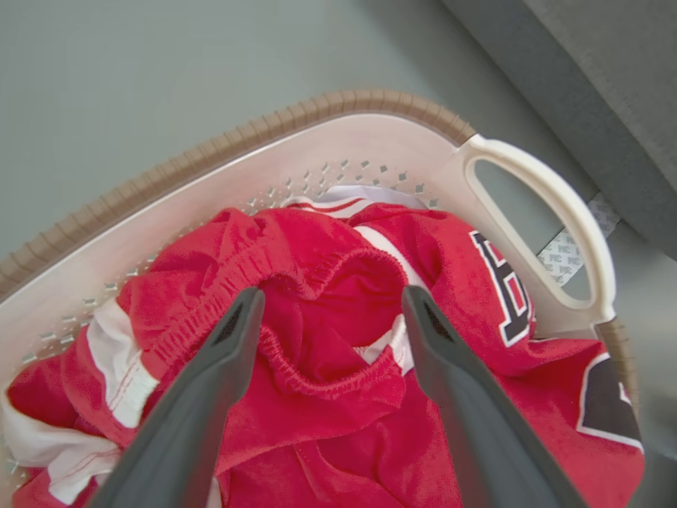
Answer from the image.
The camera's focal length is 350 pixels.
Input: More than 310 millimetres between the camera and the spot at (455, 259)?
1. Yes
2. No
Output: 2. No
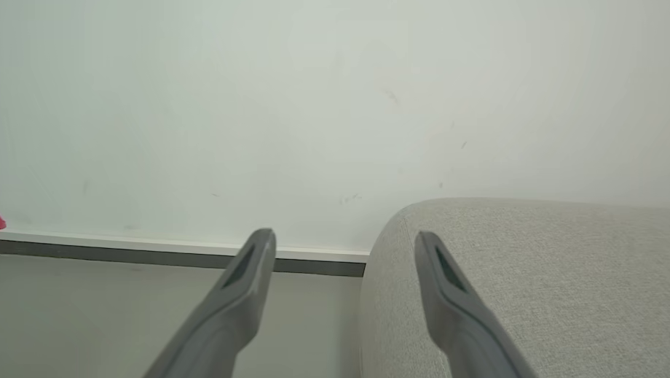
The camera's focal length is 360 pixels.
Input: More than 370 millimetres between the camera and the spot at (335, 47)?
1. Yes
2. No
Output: 1. Yes
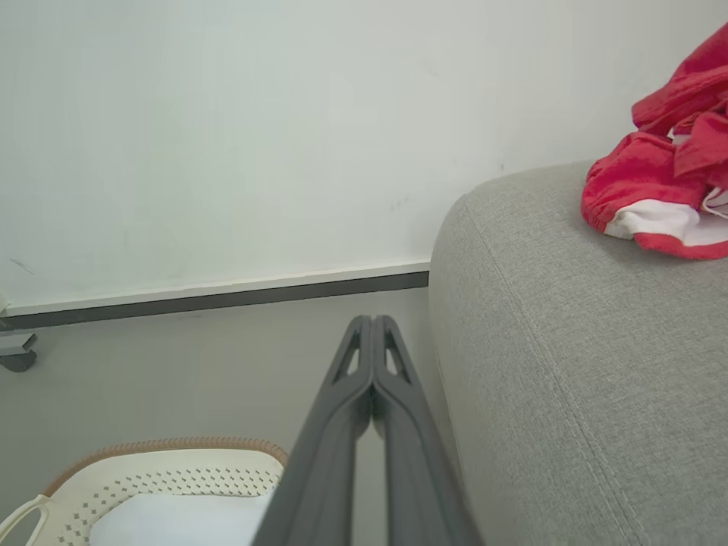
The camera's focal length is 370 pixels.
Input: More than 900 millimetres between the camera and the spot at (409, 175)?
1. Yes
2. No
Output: 2. No
